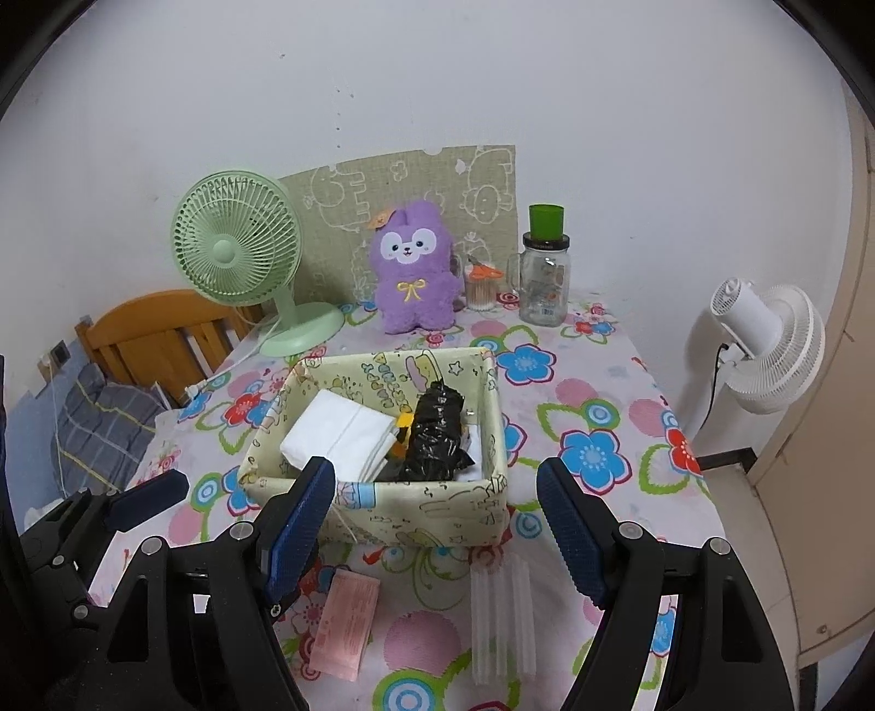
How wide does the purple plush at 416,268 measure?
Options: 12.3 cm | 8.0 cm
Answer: 12.3 cm
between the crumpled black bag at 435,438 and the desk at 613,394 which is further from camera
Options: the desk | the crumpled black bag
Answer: the desk
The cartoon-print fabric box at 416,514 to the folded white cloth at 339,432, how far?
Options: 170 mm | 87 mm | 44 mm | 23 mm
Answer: 87 mm
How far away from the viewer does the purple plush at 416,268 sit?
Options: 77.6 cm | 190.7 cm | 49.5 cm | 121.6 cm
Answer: 49.5 cm
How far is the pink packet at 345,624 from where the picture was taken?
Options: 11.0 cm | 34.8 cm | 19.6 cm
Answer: 19.6 cm
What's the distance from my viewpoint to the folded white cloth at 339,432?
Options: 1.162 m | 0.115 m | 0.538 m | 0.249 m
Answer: 0.249 m
